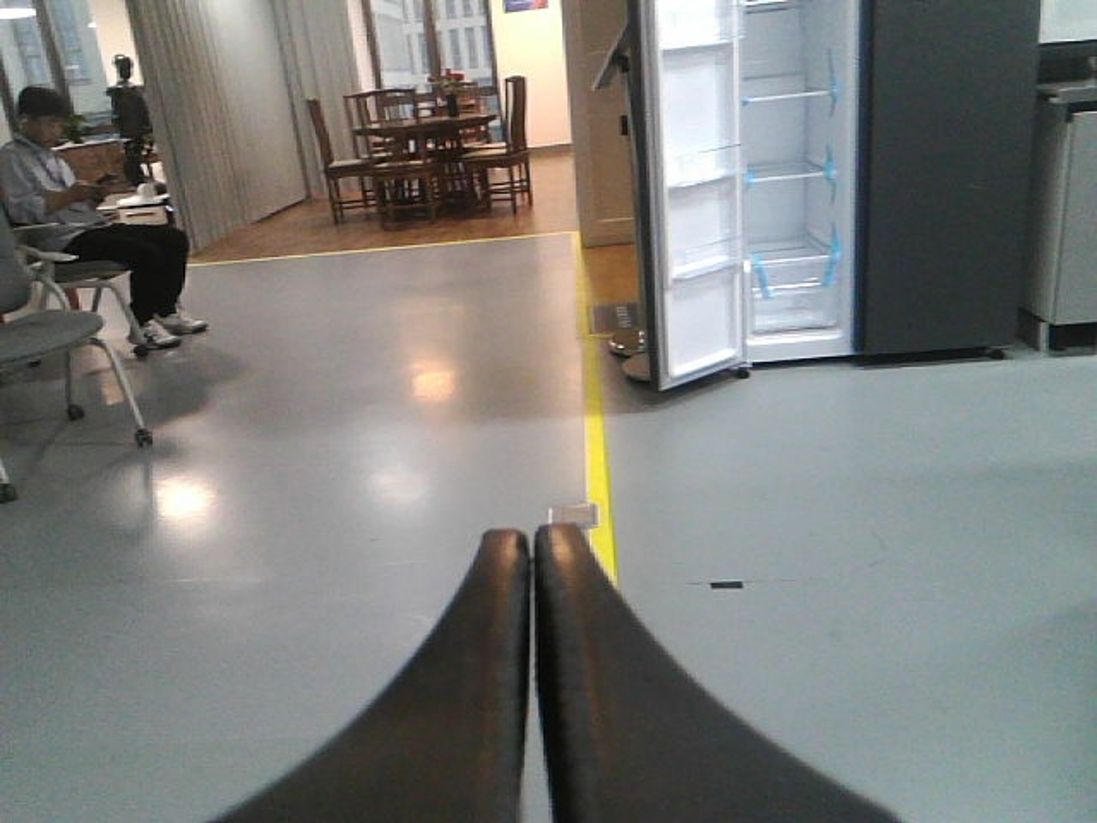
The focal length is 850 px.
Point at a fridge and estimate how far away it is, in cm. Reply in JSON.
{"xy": [801, 227], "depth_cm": 314.1}
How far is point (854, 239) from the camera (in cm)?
270.0
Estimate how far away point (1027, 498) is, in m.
1.909
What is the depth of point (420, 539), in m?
2.024
